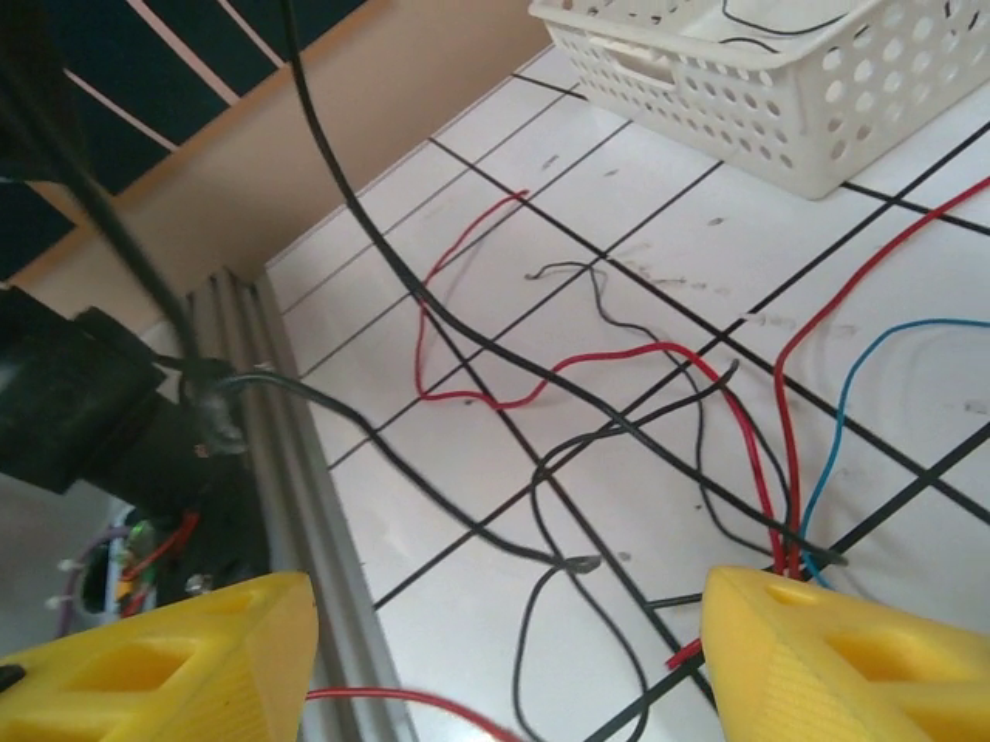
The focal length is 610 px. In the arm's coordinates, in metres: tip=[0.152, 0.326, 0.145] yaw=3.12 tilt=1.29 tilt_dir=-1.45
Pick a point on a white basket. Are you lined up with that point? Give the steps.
White basket: pixel (802, 115)
Where the gripper would land, going straight down: below the picture
Gap right in the picture ≈ 0.109 m
Gap up in the picture ≈ 0.218 m
Picture right, in the arm's axes = (cos(yaw), sin(yaw)) = (cos(3.12), sin(3.12)) = (-1.000, 0.022)
Picture up, in the arm's axes = (-sin(yaw), cos(yaw)) = (-0.022, -1.000)
Move = gap right · picture right + gap up · picture up = 0.109 · (-1.000, 0.022) + 0.218 · (-0.022, -1.000) = (-0.114, -0.216) m
New position = tip + move = (0.152, 0.326) + (-0.114, -0.216) = (0.038, 0.110) m
Length of the move = √((-0.114)² + (-0.216)²) = 0.244 m
Lined up (within 0.02 m)? 0.244 ≥ 0.02, so no
